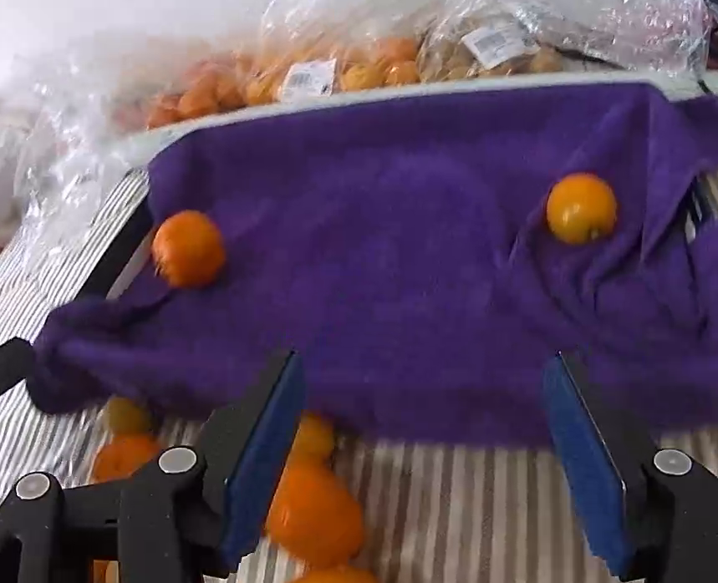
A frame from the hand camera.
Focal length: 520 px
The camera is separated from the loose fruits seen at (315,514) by 15.7 centimetres.
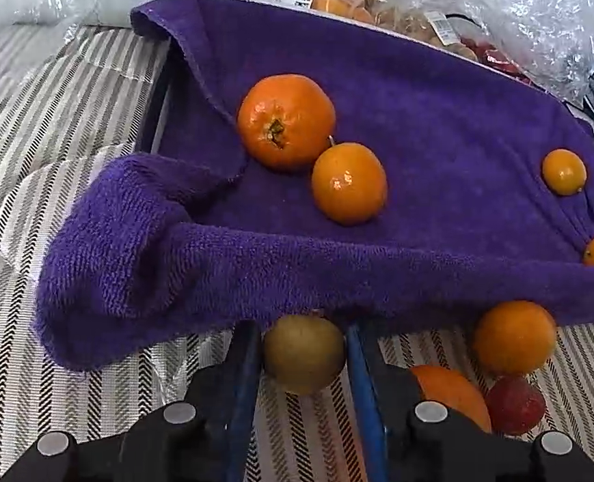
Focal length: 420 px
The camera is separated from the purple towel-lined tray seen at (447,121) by 27.1 centimetres.
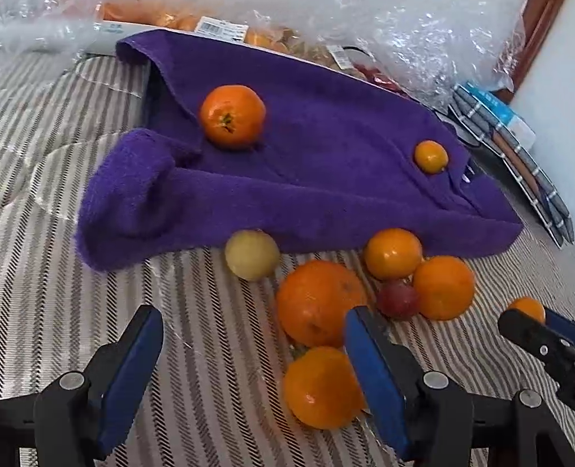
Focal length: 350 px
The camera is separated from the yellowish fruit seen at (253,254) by 15.6 centimetres.
